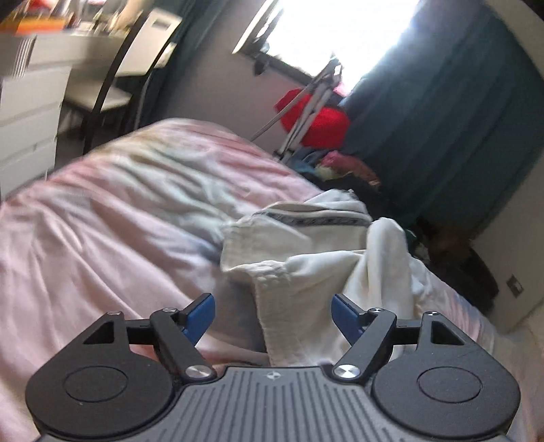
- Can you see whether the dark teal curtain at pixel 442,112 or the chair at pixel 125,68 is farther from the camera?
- Between the dark teal curtain at pixel 442,112 and the chair at pixel 125,68, the one lying at greater depth is the dark teal curtain.
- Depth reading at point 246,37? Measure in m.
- Point 246,37 sits 1.372 m from the camera.
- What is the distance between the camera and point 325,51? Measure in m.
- The range from the camera to point 325,51 is 1.411 m.
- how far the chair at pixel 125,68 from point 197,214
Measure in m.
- The direct distance between the chair at pixel 125,68 and point 197,214 works out to 1.147 m.
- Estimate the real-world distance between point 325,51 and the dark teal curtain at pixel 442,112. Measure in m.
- Measured point to point, point 325,51 and the dark teal curtain at pixel 442,112 are 0.897 m apart.
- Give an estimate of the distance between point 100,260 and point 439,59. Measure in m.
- The Euclidean distance from point 100,260 to point 439,59 measures 1.917 m.
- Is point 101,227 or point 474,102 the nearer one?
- Of point 101,227 and point 474,102, the one in front from the camera's view is point 101,227.
